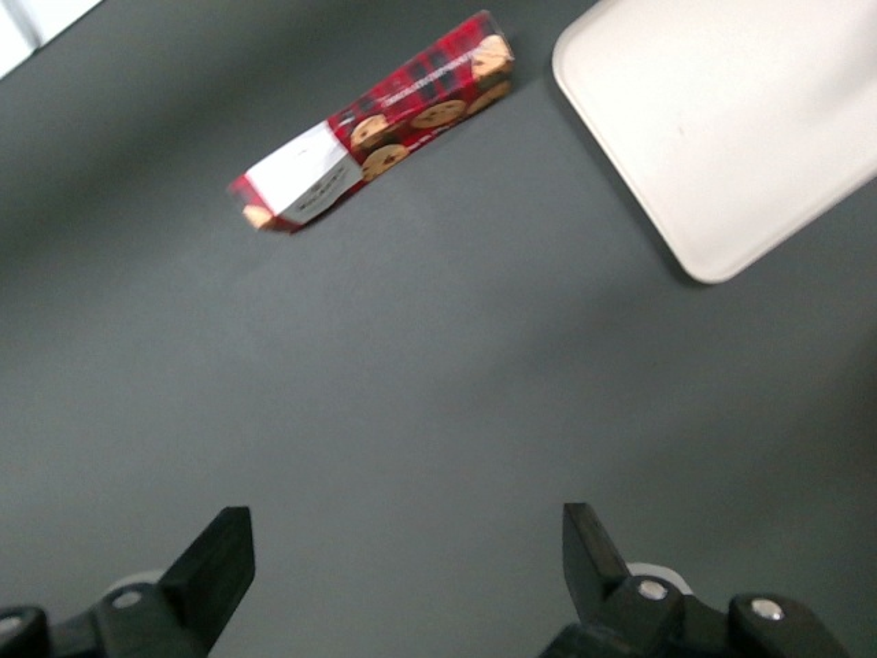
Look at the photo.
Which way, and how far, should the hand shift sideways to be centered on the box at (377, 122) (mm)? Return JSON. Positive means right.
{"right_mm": -35}
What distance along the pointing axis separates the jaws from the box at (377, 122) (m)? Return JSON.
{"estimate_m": 0.263}
